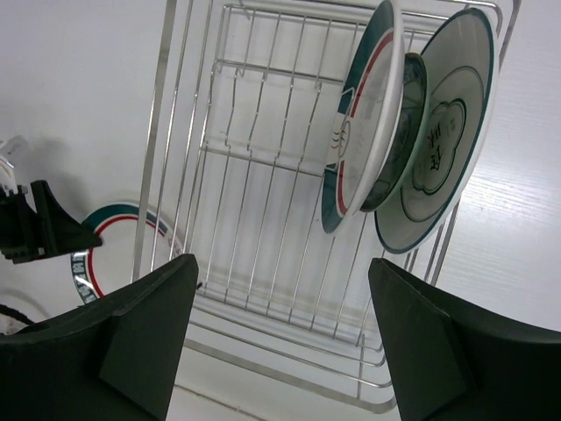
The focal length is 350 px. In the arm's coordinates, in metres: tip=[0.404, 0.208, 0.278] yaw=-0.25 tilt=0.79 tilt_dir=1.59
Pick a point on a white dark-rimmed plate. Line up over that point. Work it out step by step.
White dark-rimmed plate: at (401, 218)
Going straight down, the gripper lands at: (342, 209)
Gap right in the picture ≈ 0.063 m
Gap up in the picture ≈ 0.001 m
Picture right, in the arm's axes = (cos(yaw), sin(yaw)) = (cos(-0.25), sin(-0.25)) = (0.969, -0.247)
Picture up, in the arm's axes = (-sin(yaw), cos(yaw)) = (0.247, 0.969)
Move = gap right · picture right + gap up · picture up = 0.063 · (0.969, -0.247) + 0.001 · (0.247, 0.969) = (0.061, -0.015) m
Goal = tip + move = (0.404, 0.208) + (0.061, -0.015) = (0.465, 0.193) m
Length of the move = √(0.061² + (-0.015)²) = 0.063 m
Already lined up (within 0.02 m)? 0.063 ≥ 0.02, so no
